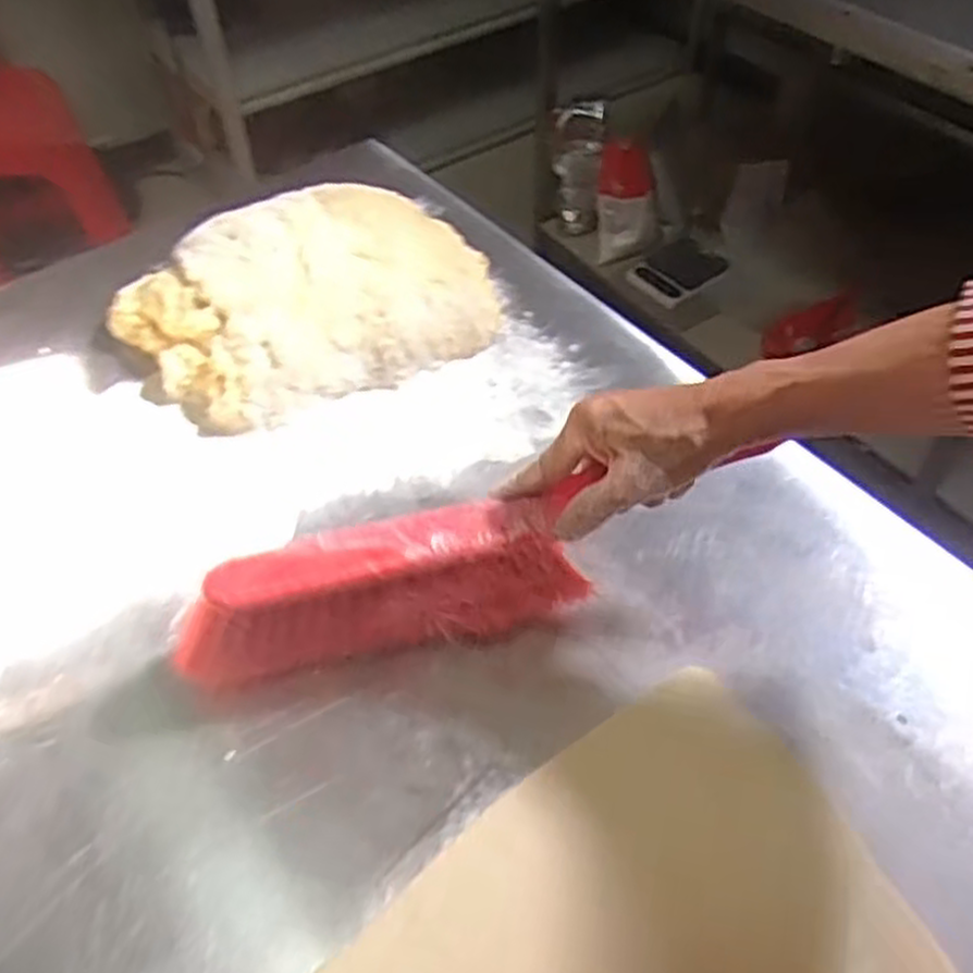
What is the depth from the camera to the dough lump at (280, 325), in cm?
73.8
